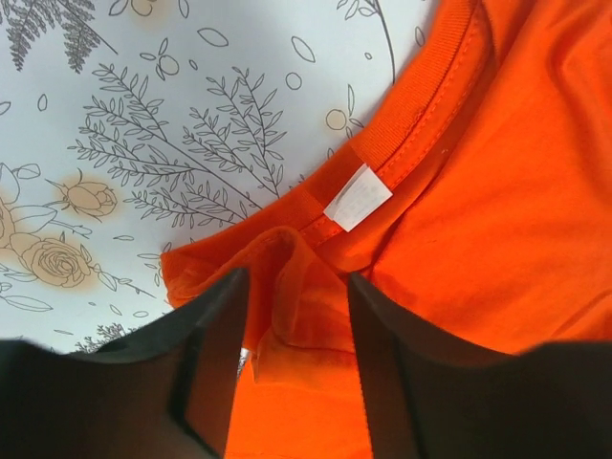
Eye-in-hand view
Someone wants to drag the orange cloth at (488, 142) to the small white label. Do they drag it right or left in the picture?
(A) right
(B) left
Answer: B
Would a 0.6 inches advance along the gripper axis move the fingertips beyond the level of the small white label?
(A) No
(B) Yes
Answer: A
